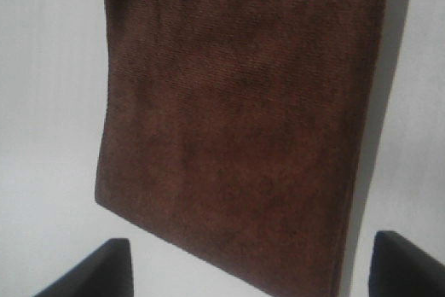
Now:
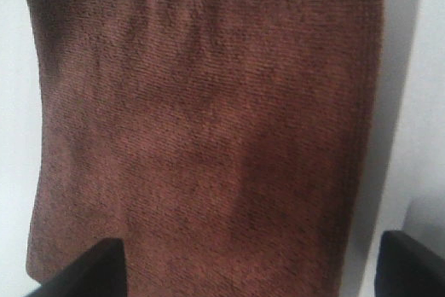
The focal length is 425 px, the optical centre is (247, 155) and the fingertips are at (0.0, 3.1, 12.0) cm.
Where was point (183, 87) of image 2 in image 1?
[231, 26]
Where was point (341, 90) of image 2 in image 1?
[358, 10]
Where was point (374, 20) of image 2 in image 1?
out of view
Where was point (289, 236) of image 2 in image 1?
[317, 134]
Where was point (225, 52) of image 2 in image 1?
out of view
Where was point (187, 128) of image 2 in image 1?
[234, 60]
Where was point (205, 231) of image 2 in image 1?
[248, 142]
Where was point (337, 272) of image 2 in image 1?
[355, 151]
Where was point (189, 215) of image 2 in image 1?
[235, 130]
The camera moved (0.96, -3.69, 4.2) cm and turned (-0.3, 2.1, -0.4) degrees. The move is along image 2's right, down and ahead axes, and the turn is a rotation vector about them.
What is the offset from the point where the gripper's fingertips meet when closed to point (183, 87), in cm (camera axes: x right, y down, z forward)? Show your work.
Match in image 1: (231, 26)
Lens distortion: small
Corrected for the turn = (231, 26) rotated by (0.3, -2.1, 0.4) degrees = (216, 23)
Shift in y = 23 - 87 = -64 px
Pixels from centre = 23 - 155 = -132 px
Depth = (focal length * move down - pixels from centre * move ahead) / shift = (425 * (-3.69) - (-132) * 4.2) / (-64) = (-1568.25 - (-554.4)) / (-64) = -1013.85 / (-64) = 15.8 cm
Right of the camera = (x - centre x) * depth / focal length = (183 - 247) * 15.8 / 425 = -2.4 cm
Down from the camera = (y - centre y) * depth / focal length = (87 - 155) * 15.8 / 425 = -2.5 cm
Offset = (right, down, depth) - fingertips = (-2.4, -2.5, 15.8) - (0.0, 3.1, 12.0) = (-2.4, -5.6, 3.8) cm
Would closing now pinch that exact spot? no
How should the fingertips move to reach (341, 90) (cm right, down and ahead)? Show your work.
Match in image 1: (358, 10)
Lens distortion: small
Corrected for the turn = (358, 10) rotated by (0.3, -2.1, 0.4) degrees = (343, 10)
Shift in y = 10 - 90 = -80 px
Pixels from centre = 10 - 155 = -145 px
Depth = (focal length * move down - pixels from centre * move ahead) / shift = (425 * (-3.69) - (-145) * 4.2) / (-80) = (-1568.25 - (-609)) / (-80) = -959.25 / (-80) = 12.0 cm
Right of the camera = (x - centre x) * depth / focal length = (341 - 247) * 12.0 / 425 = 2.7 cm
Down from the camera = (y - centre y) * depth / focal length = (90 - 155) * 12.0 / 425 = -1.8 cm
Offset = (right, down, depth) - fingertips = (2.7, -1.8, 12.0) - (0.0, 3.1, 12.0) = (2.7, -4.9, 0.0) cm
Would closing now pinch that exact spot? no
